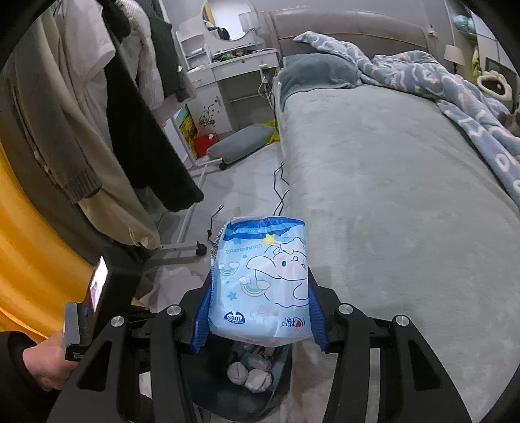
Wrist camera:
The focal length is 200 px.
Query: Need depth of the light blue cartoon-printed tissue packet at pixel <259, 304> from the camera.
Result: 97 millimetres
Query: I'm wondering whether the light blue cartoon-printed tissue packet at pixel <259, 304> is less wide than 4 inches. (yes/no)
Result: Yes
